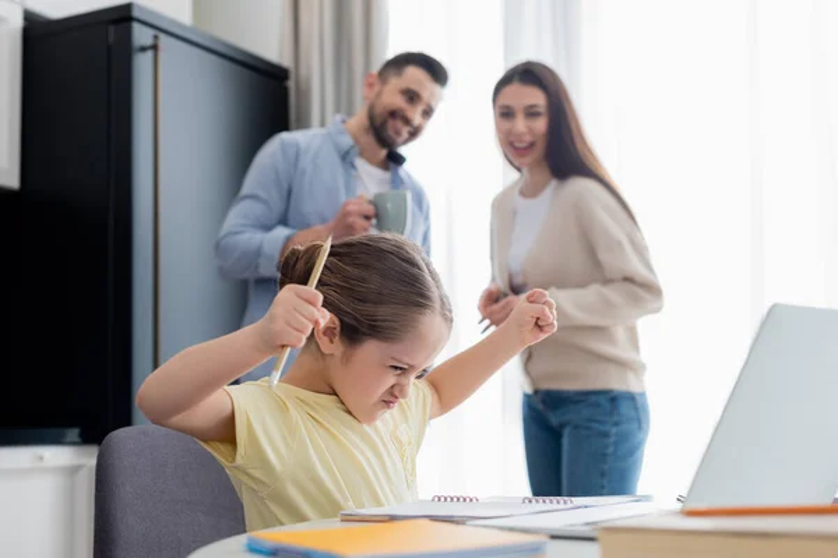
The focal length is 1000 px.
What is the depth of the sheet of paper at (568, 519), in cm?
81.2
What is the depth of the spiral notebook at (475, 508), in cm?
88.6
